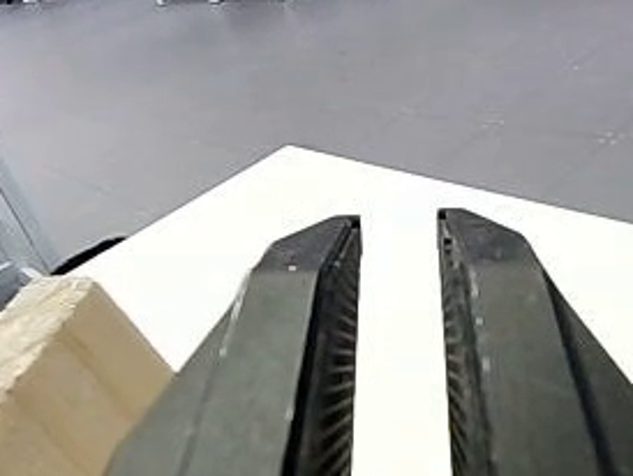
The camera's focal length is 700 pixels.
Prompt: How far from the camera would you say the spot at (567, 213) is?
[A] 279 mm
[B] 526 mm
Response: B

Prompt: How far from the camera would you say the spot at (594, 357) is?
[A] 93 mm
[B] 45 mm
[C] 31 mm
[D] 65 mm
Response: D

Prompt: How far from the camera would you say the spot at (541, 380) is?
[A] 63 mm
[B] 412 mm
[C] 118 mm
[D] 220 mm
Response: A

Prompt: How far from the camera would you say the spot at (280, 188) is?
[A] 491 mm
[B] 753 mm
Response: B

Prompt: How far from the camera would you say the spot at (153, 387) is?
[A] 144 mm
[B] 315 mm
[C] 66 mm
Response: A

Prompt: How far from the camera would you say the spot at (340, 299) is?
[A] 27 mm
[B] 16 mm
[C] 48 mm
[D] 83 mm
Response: D

